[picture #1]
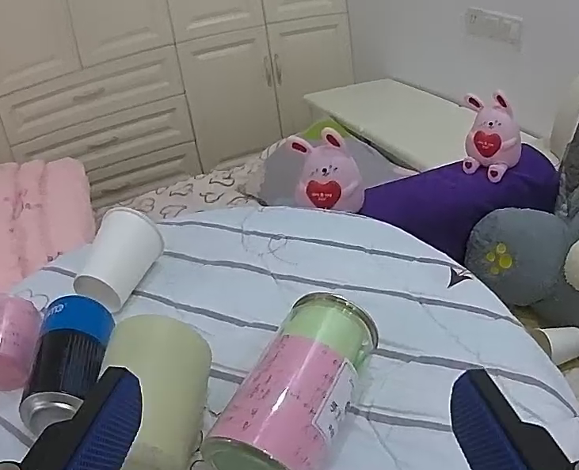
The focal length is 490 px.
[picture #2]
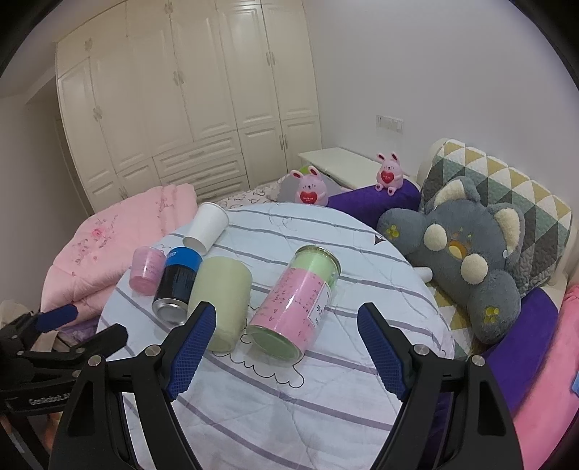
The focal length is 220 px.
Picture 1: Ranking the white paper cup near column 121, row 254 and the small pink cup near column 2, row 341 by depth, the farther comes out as the white paper cup.
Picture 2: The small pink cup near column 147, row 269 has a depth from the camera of 0.322 m.
